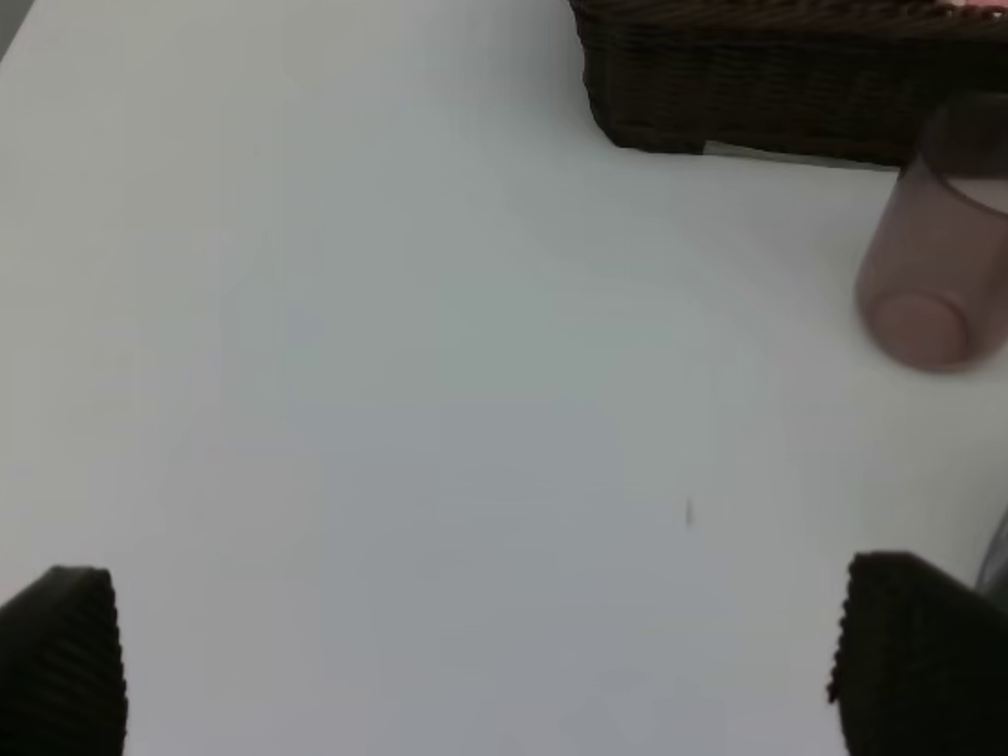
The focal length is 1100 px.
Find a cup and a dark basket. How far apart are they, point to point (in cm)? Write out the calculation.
Cup: pixel (941, 276), depth ≈ 41.7 cm
Dark basket: pixel (755, 11), depth ≈ 44.8 cm
Gap in the image plane ≈ 12.4 cm
Depth gap = 44.8 − 41.7 = 3.1 cm
Distance = √(gap in the image plane² + depth gap²) = √(12.4² + 3.1²) = 12.8 cm
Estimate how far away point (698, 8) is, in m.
0.45
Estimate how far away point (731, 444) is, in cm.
43.5
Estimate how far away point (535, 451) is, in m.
0.43
